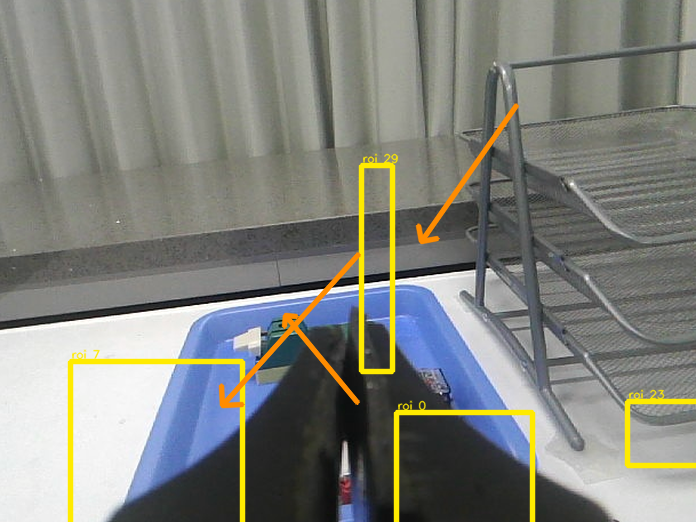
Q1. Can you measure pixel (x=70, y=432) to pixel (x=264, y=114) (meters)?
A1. My estimate is 0.91 m.

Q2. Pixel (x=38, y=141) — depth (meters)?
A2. Pixel (x=38, y=141) sits about 1.24 m away.

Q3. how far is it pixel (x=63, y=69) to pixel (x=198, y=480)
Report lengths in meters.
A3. That's roughly 1.36 m.

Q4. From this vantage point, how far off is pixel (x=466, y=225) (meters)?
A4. Somewhere near 0.73 m.

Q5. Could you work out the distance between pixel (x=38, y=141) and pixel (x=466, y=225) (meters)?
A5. I get 1.00 m.

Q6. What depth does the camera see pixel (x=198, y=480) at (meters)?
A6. 0.07 m from the camera.

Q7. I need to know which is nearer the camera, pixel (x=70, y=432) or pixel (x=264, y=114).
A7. Pixel (x=70, y=432), it seems.

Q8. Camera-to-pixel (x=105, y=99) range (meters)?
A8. About 1.23 m.

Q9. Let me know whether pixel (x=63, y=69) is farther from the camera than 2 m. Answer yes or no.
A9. No

